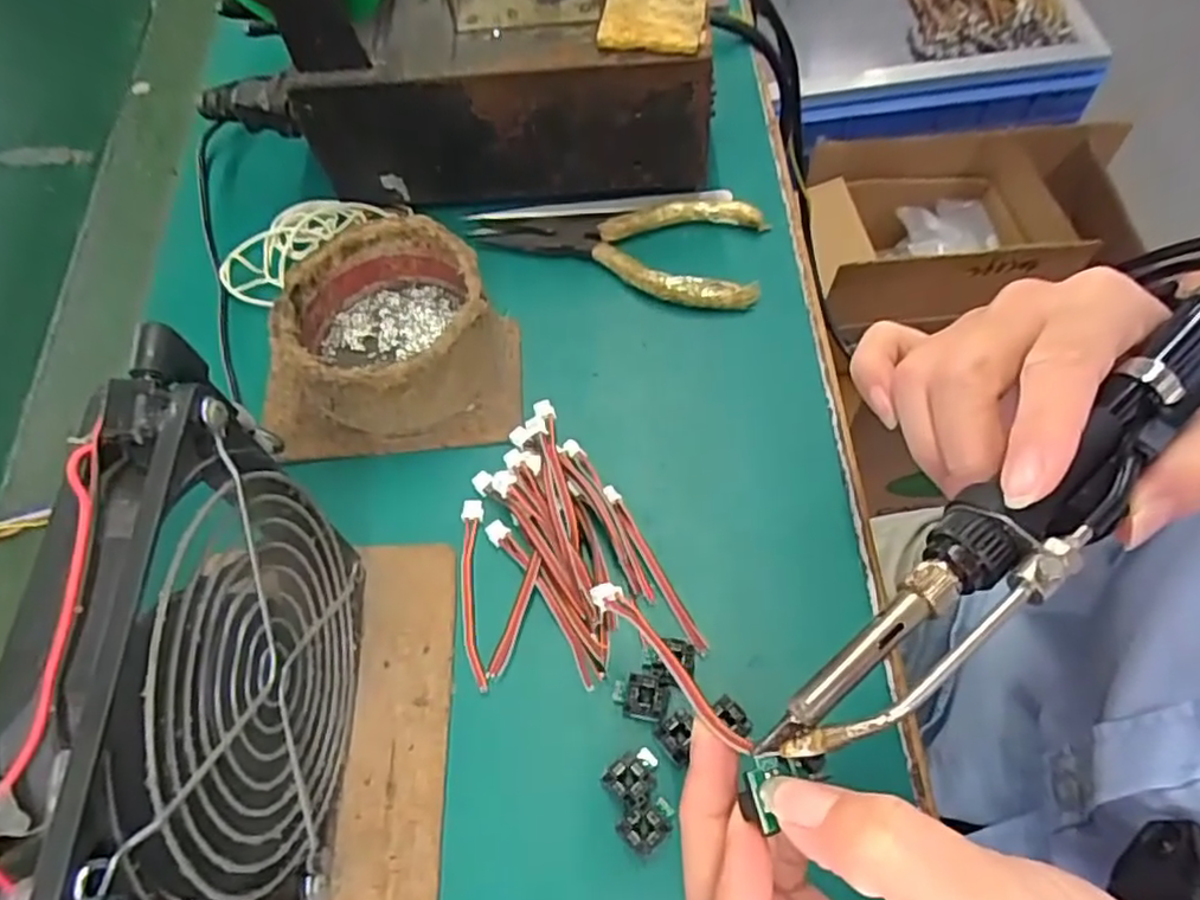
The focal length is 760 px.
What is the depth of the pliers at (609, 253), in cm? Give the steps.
Opposite edges: (470, 229), (768, 229)
Actual size parallel to the image plane ≈ 13.8 cm
Apparent size = 768 - 470 = 298 px
Distance from the camera = focal length · actual size / apparent size = 760 · 13.8 / 298 = 35.2 cm
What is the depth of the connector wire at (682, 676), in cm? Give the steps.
Opposite edges: (597, 585), (749, 753)
Actual size parallel to the image plane ≈ 6.1 cm
Apparent size = √((749 - 597)² + (753 - 585)²) = 227 px
Distance from the camera = focal length · actual size / apparent size = 760 · 6.1 / 227 = 20.4 cm
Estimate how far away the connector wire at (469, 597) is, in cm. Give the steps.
Opposite edges: (473, 499), (479, 690)
Actual size parallel to the image plane ≈ 7.2 cm
Apparent size = √((479 - 473)² + (690 - 499)²) = 191 px
Distance from the camera = focal length · actual size / apparent size = 760 · 7.2 / 191 = 28.6 cm
